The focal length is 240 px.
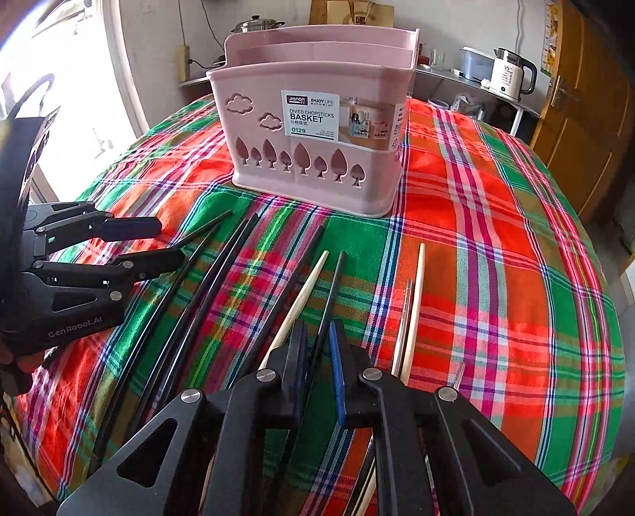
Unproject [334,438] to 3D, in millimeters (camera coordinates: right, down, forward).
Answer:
(9, 82, 96)

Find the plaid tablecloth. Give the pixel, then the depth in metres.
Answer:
(496, 258), 0.146 metres

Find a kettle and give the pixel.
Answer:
(512, 76)

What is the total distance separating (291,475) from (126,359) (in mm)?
122

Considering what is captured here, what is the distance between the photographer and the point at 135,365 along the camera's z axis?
4.47 inches

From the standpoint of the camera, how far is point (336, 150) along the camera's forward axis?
0.147m

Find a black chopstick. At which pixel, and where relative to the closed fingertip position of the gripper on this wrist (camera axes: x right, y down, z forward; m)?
(331, 294), offset (0.008, -0.020, 0.011)

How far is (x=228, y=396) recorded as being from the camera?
6.4 centimetres

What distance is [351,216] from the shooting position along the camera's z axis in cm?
17.4

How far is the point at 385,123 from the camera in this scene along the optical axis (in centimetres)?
11.9

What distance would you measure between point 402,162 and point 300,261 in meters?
0.158

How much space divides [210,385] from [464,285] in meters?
0.163

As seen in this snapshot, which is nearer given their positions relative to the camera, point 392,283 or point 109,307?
point 109,307

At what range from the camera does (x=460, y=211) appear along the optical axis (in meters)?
0.175

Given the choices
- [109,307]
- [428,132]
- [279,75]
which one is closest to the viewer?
[109,307]

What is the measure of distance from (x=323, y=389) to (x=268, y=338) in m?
0.040

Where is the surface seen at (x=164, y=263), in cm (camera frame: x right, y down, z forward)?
(-10.0, -0.2, 14.0)

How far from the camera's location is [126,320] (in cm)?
13.2

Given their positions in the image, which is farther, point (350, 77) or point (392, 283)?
point (392, 283)

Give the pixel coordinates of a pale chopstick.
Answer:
(306, 294)

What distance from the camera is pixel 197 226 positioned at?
176mm
